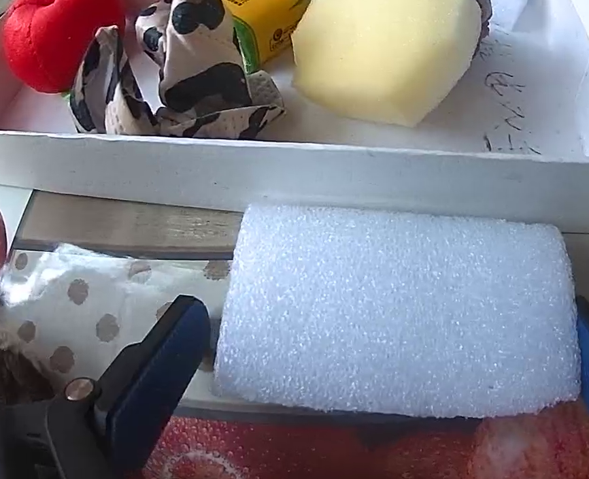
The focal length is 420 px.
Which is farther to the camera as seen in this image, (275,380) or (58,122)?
(58,122)

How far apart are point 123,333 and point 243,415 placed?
46 millimetres

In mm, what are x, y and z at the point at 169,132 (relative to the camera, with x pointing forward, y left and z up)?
(118, 38, 30)

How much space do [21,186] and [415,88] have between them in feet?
0.55

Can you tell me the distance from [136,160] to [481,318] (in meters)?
0.10

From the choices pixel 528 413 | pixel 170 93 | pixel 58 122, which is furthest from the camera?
pixel 58 122

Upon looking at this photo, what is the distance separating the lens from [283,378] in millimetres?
101

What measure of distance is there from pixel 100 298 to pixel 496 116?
156mm

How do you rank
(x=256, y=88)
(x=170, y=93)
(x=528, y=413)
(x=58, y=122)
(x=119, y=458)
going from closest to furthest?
(x=119, y=458)
(x=528, y=413)
(x=170, y=93)
(x=256, y=88)
(x=58, y=122)

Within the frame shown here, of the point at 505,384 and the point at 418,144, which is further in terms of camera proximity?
the point at 418,144

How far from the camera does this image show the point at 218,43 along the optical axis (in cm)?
11.5

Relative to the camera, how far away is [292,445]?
0.335 ft

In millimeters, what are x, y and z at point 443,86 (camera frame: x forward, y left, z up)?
(108, -42, 43)

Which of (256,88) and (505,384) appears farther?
(256,88)

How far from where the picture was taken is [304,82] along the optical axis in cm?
13.4

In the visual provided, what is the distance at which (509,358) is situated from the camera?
9.1cm

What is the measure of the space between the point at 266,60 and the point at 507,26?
0.385 feet

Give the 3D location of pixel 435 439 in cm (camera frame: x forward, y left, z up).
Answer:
(9.5, -3.3, -5.3)

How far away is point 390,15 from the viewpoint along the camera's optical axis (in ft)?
0.34

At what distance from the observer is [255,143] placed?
0.317ft

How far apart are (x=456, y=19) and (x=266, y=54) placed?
8.6cm

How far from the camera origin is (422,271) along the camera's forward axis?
105mm

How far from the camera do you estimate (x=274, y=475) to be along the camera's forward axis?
0.10 m
